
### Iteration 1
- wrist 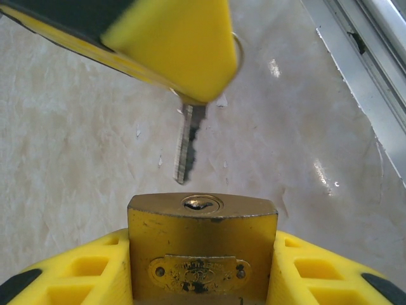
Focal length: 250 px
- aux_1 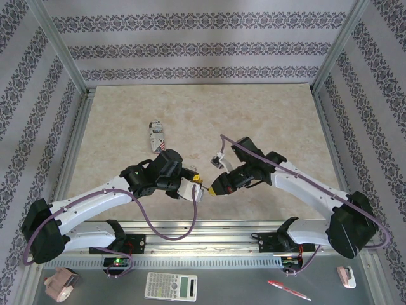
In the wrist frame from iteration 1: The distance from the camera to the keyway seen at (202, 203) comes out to 3.2 inches.
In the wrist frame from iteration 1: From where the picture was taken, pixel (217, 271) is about 2.6 inches away.

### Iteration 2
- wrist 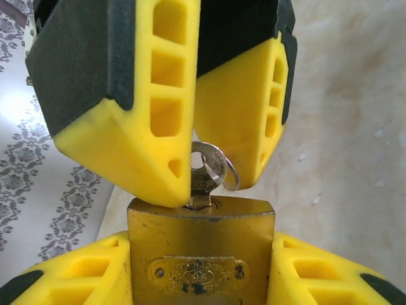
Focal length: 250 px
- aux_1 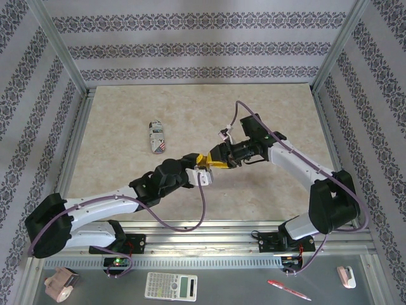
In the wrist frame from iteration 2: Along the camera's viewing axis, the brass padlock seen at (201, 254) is 2.9 inches out.
